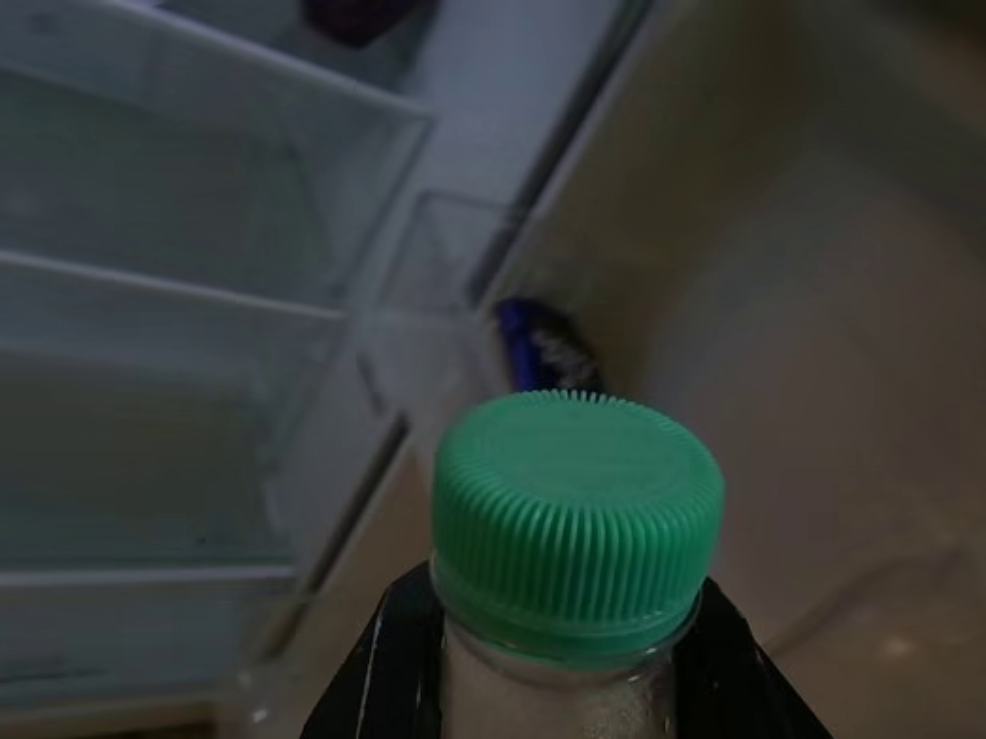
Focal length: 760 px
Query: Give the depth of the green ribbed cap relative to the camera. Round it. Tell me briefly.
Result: I'd estimate 7 centimeters.
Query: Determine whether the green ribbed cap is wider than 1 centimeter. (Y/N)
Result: Y
